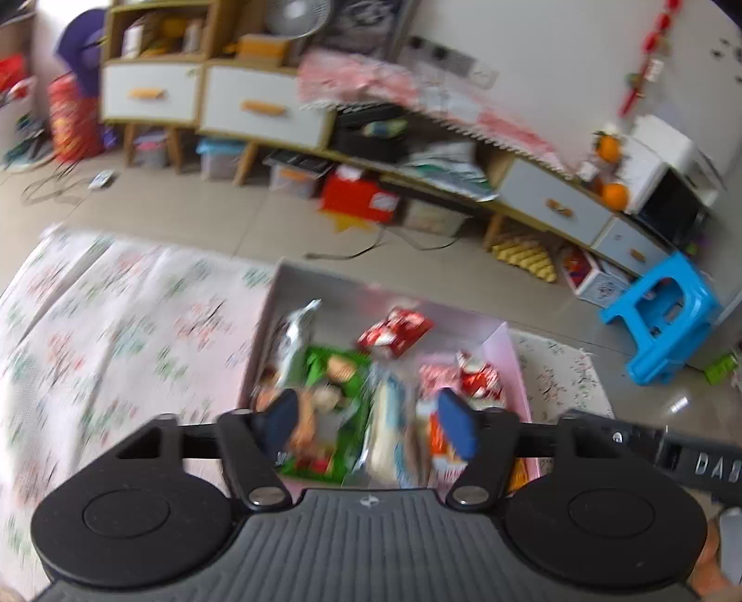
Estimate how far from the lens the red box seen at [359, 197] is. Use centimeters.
Looks like 102.5 centimeters.
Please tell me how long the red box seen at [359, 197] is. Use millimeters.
235 millimeters.
